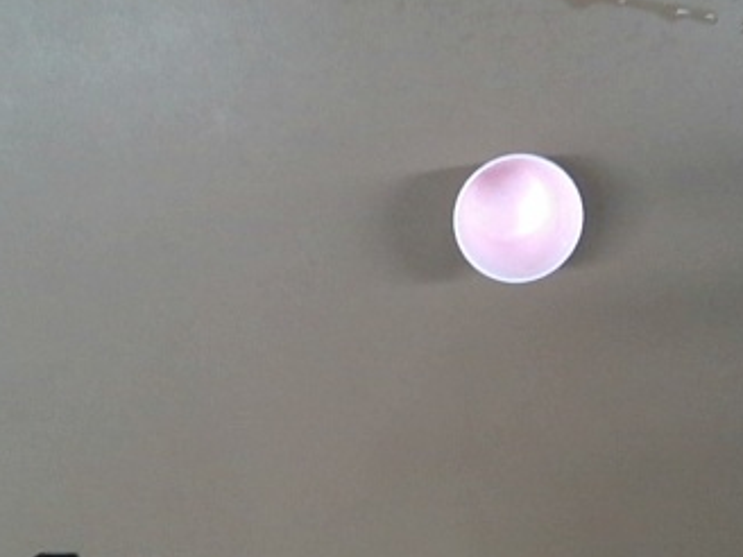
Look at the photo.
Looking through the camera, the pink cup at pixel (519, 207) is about 59.9 centimeters away.
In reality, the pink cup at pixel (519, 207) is 8.3 centimeters wide.
